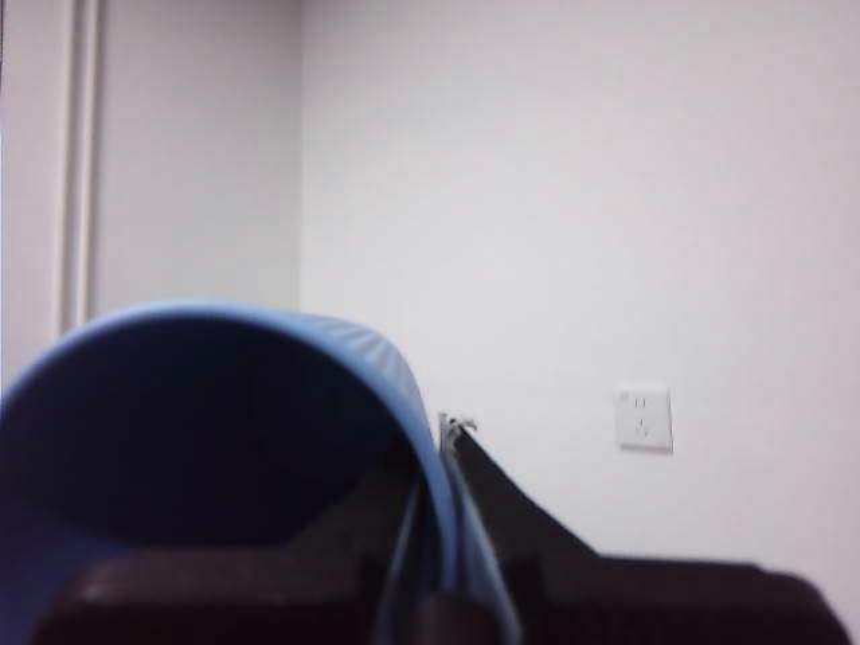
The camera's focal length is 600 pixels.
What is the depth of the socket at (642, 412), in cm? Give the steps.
Physical size ≈ 9.7 cm
Endpoints: (642, 389), (644, 451)
Size in pixels = √((644 − 642)² + (451 − 389)²) = 62 px
Distance = focal length × physical size ÷ size in pixels = 600 × 9.7 ÷ 62 = 93.9 cm
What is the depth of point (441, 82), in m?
1.159
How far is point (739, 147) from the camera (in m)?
0.896
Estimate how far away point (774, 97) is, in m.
0.869
